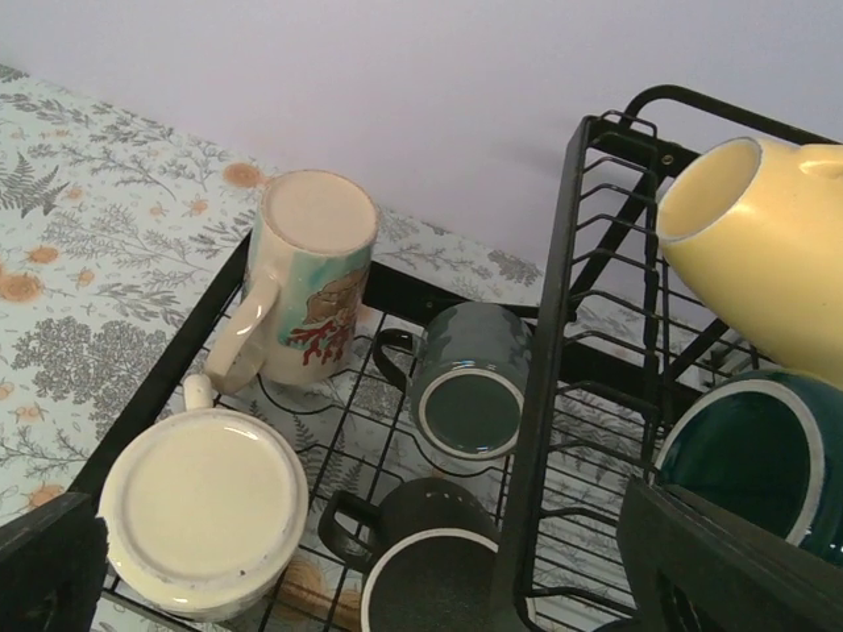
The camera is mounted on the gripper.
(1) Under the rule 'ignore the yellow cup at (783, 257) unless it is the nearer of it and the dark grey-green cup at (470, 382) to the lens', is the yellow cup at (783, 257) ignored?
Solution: No.
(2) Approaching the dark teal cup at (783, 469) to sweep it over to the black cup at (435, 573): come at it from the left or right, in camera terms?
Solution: Right.
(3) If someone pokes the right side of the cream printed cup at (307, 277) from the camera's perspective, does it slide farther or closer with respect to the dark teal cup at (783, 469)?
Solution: Farther.
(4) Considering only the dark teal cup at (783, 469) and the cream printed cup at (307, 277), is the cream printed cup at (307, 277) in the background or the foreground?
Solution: The background.
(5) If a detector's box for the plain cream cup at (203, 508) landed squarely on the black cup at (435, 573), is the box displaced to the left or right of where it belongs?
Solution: Right.
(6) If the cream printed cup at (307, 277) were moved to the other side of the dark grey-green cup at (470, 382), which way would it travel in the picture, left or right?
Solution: Right.
